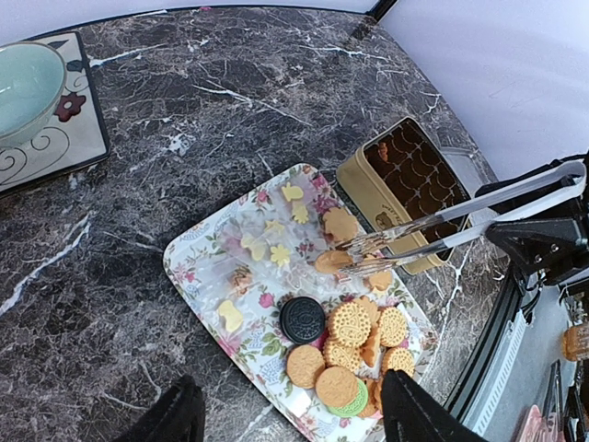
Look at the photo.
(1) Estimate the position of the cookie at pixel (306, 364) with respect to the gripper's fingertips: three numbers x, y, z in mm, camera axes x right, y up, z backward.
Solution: (16, -80, -186)
